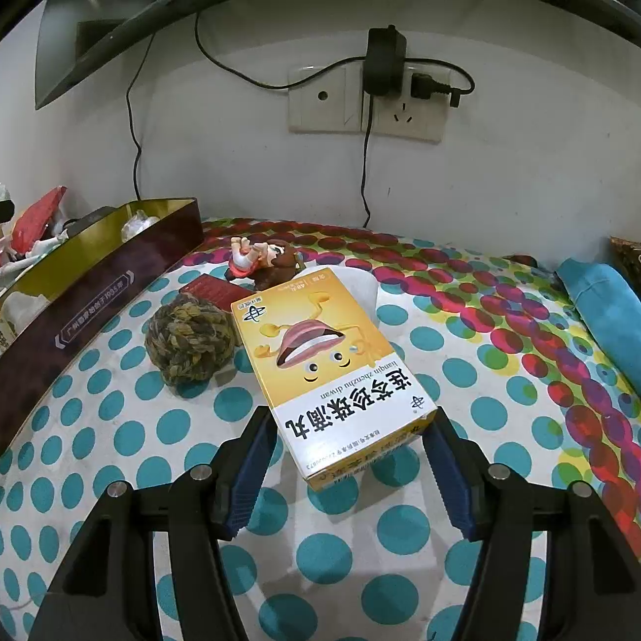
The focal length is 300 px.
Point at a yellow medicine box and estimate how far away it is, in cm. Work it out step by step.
Position in the image: (330, 365)
Opposite edges: (267, 401), (386, 340)
Size in pixels = sqrt((386 - 267)^2 + (401 - 340)^2) = 134 px
Actual size: about 4.9 cm
Depth = focal length * actual size / size in pixels = 300 * 4.9 / 134 = 11.0 cm
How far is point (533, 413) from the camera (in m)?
0.163
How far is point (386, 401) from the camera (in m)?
0.100
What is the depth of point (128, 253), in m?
0.218
